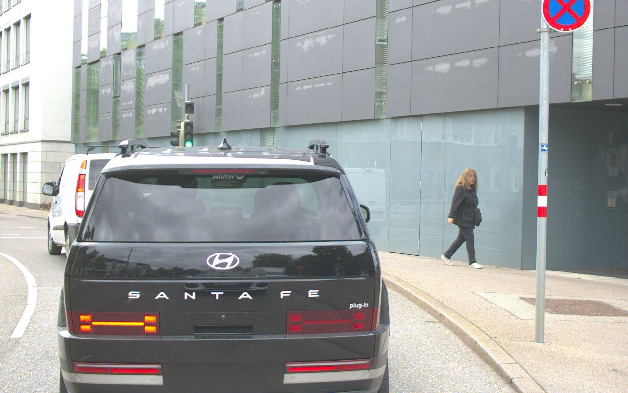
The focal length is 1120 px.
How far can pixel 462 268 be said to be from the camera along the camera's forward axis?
744 inches

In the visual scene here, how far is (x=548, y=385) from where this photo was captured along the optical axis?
8.04 meters

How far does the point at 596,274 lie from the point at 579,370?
34.7 feet

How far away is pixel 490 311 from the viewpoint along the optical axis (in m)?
12.0

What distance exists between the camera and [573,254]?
1941 cm

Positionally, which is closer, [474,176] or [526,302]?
[526,302]

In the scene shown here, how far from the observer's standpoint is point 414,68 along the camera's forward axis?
22426 millimetres

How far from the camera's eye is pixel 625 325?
36.9 feet

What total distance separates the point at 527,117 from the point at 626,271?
3.15m

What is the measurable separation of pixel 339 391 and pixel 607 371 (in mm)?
3667

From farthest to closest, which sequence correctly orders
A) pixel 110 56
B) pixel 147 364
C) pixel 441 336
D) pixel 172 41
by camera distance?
pixel 110 56, pixel 172 41, pixel 441 336, pixel 147 364

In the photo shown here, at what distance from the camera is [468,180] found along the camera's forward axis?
19.3m

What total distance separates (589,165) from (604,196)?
0.60 meters

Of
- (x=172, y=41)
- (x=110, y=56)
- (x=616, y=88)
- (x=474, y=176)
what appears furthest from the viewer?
(x=110, y=56)

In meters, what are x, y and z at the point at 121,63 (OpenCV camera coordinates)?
(-7.21, -4.85, 42.45)

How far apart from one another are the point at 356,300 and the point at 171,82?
31.8 m

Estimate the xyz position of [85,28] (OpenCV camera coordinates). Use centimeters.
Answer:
(-1094, -784, 5410)

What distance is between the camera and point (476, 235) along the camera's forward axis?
19.2m

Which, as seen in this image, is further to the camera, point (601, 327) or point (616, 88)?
point (616, 88)

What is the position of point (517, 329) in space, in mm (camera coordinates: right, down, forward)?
(1944, 1289, 10589)

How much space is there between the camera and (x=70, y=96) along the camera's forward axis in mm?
53861

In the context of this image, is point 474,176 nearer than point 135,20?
Yes

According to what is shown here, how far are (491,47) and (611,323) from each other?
9.49 meters
